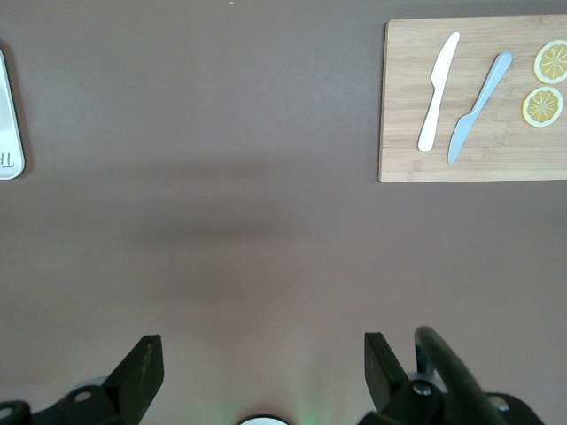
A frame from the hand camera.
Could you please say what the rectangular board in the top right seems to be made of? It seems to be made of light-coloured wood or bamboo.
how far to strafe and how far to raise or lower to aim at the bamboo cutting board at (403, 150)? It needs 19.8 centimetres right and 11.4 centimetres up.
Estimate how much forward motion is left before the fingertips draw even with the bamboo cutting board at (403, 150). Approximately 38.5 centimetres.
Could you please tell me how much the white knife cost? Sorry, the photo can't show that.
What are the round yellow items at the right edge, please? They look like lemon slices.
